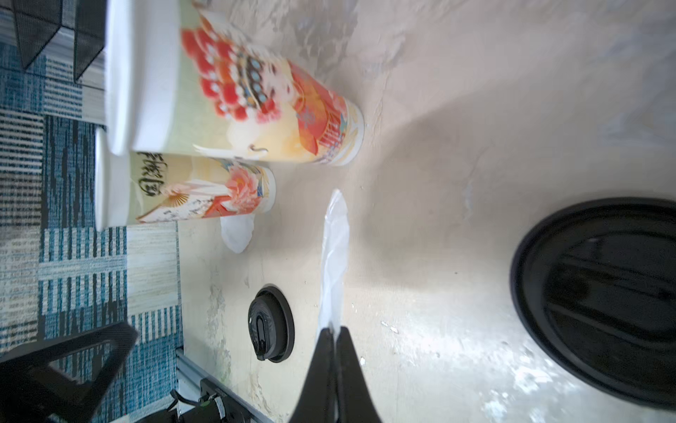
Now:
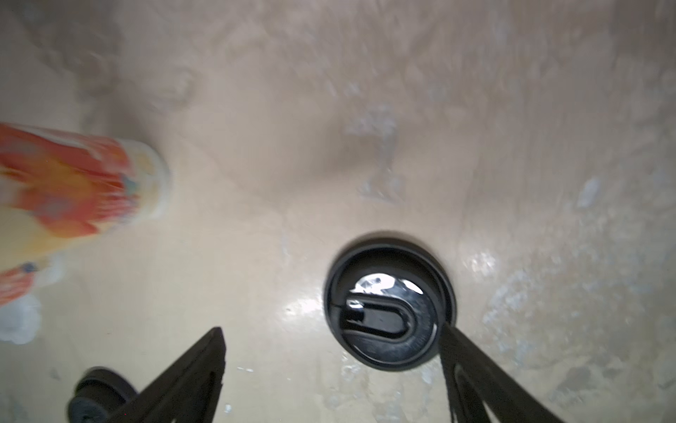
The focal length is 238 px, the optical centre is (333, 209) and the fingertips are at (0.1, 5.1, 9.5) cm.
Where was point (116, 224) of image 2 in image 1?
[326, 153]
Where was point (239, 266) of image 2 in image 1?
[409, 215]
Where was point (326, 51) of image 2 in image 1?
out of view
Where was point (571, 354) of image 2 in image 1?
out of view
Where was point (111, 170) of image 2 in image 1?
[336, 107]
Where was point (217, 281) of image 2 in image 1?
[383, 229]
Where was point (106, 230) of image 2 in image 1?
[319, 156]
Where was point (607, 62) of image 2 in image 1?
out of view
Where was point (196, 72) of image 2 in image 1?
[411, 33]
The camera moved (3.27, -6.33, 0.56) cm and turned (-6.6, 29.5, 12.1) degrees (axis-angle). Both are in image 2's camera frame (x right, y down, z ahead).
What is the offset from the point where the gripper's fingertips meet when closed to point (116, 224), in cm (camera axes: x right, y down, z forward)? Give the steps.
In image 1: (326, 153)
Lens distortion: small
Corrected for the turn = (326, 153) rotated by (6.6, -29.5, -12.1) degrees = (168, 128)
Disparity in y = 128 − 224 = -96 px
Pixels from centre = 128 − 209 = -81 px
Depth = (focal length × move down − pixels from centre × move ahead) ÷ disparity = (238 × (-6.33) − (-81) × 0.56) ÷ (-96) = (-1506.54 − (-45.36)) ÷ (-96) = -1461.18 ÷ (-96) = 15.2 cm
Right of the camera = (x − centre x) × depth ÷ focal length = (116 − 333) × 15.2 ÷ 238 = -13.9 cm
Down from the camera = (y − centre y) × depth ÷ focal length = (224 − 209) × 15.2 ÷ 238 = 1.0 cm
Offset = (right, down, depth) − fingertips = (-13.9, 1.0, 15.2) − (0.1, 5.1, 9.5) = (-14.0, -4.1, 5.7) cm
Between the fingers? no
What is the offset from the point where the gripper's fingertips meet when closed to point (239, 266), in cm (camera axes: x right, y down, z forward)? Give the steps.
In image 1: (409, 215)
Lens distortion: small
Corrected for the turn = (409, 215) rotated by (6.6, -29.5, -12.1) degrees = (281, 185)
Disparity in y = 185 − 266 = -81 px
Pixels from centre = 185 − 209 = -24 px
Depth = (focal length × move down − pixels from centre × move ahead) ÷ disparity = (238 × (-6.33) − (-24) × 0.56) ÷ (-81) = (-1506.54 − (-13.44)) ÷ (-81) = -1493.1 ÷ (-81) = 18.4 cm
Right of the camera ≈ -7.3 cm
Down from the camera ≈ 4.1 cm
Offset = (right, down, depth) − fingertips = (-7.3, 4.1, 18.4) − (0.1, 5.1, 9.5) = (-7.4, -1.0, 8.9) cm
Between the fingers? no
